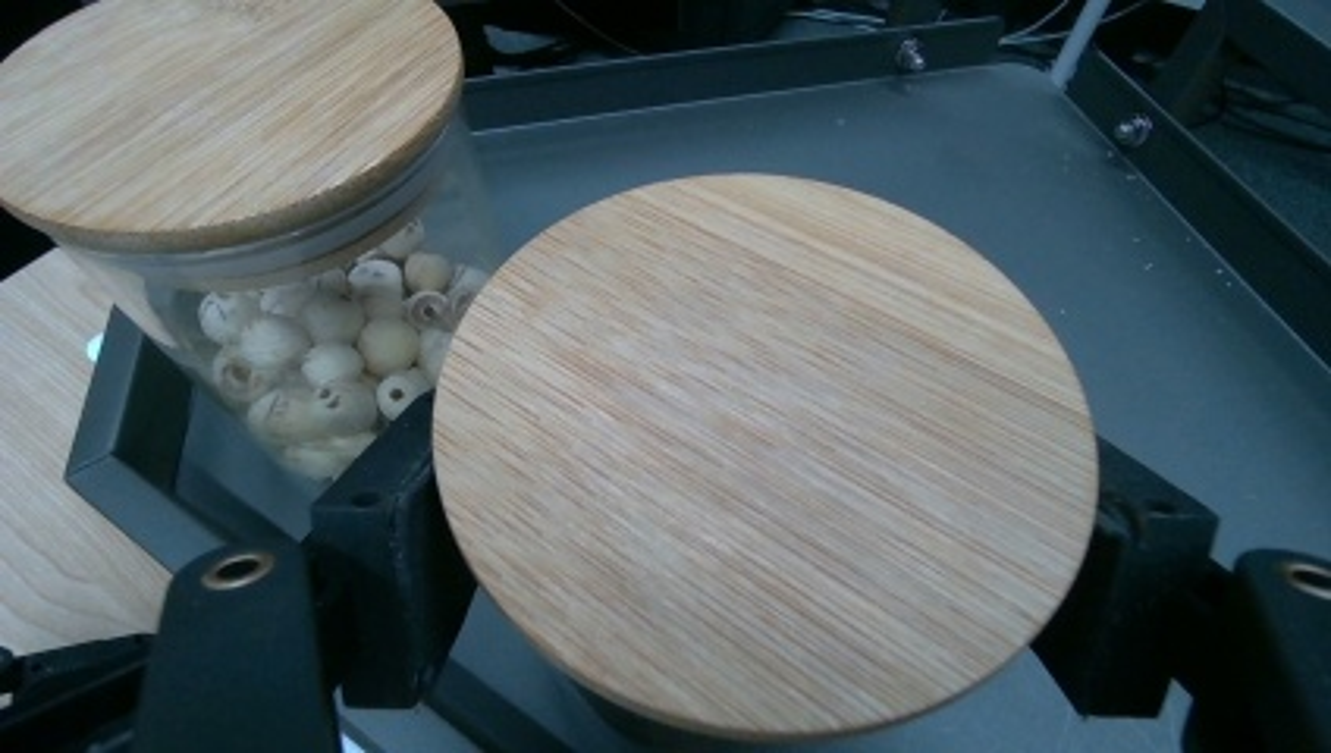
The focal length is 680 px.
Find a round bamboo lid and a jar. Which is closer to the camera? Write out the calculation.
Round bamboo lid: at (764, 437), depth ≈ 6.2 cm
Jar: at (237, 161), depth ≈ 8.8 cm
Compare the depths: 6.2 < 8.8
Answer: round bamboo lid
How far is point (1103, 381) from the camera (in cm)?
17.5
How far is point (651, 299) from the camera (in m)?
0.078
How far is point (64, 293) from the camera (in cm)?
34.8
